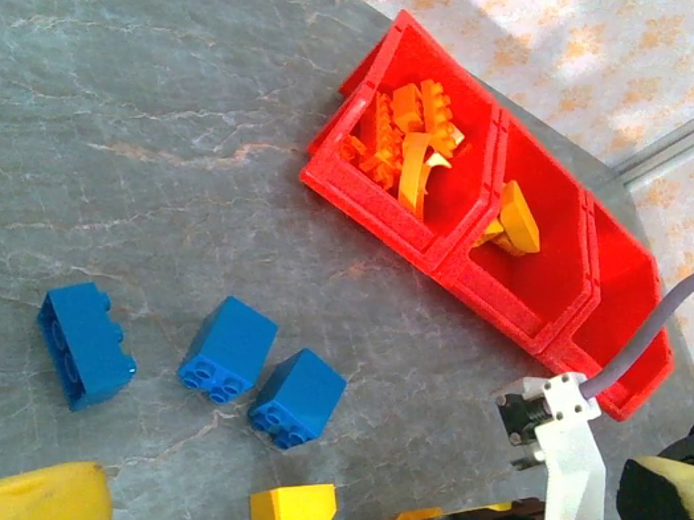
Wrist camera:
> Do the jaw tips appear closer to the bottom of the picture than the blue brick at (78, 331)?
yes
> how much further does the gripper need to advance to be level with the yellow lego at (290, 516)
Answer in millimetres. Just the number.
103
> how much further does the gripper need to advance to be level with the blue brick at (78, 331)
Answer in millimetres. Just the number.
118
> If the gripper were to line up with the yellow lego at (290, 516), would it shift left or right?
left
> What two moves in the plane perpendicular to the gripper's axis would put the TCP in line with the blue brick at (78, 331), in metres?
0.119 left / 0.037 down
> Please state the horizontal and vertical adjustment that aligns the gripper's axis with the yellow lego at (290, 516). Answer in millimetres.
32 left / 128 down
